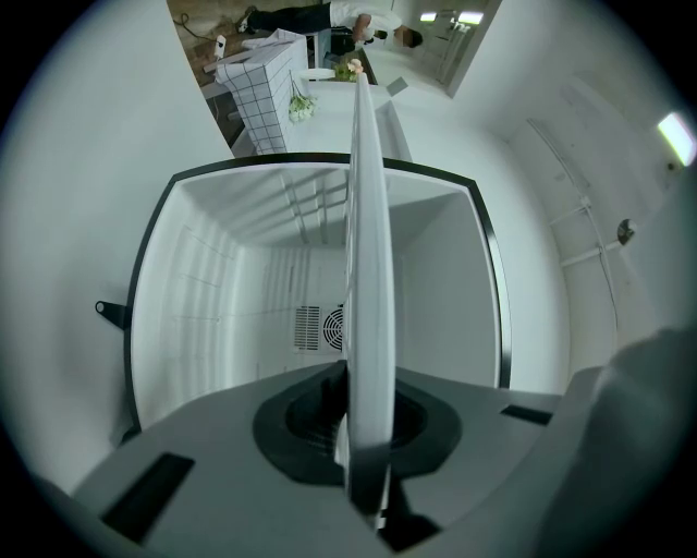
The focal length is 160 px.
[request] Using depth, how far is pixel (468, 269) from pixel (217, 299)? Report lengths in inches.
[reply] 16.5 in
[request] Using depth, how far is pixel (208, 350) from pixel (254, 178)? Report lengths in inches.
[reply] 12.0 in
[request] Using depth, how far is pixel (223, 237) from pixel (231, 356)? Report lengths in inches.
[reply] 9.8 in
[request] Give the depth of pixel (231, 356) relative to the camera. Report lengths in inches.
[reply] 11.3 in
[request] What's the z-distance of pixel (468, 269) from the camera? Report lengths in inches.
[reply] 7.1 in
